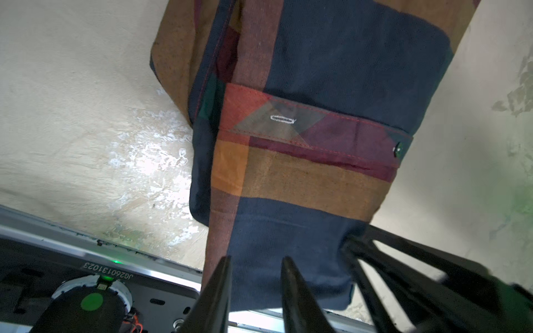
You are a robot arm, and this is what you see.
**Question:** Ignoring left-right and up-down, how far ahead of the fingers along the approach axis is the white-stitched buttonhole at x=282, y=118? No need to be exact.
**Answer:** 71mm

**Question:** How much reach is still needed along the approach axis to get level with the sleeve cuff at x=314, y=127? No need to be exact.
**Answer:** 73mm

**Question:** What lateral correction lines the TCP up with the white-stitched buttonhole at x=282, y=118? No need to be exact.
**Answer:** 20mm to the right

**Question:** Self-check: in my camera frame, up or down to aim at the sleeve cuff at x=314, y=127?
**Answer:** up

**Question:** Where does the sleeve cuff at x=314, y=127 sit laterally compared with the fingertips? No need to be exact.
**Answer:** 45mm to the right

**Question:** Vertically, in the gripper's view, how far is the white-stitched buttonhole at x=282, y=118 from the jaws' center line? No need to be exact.
**Answer:** 53mm up

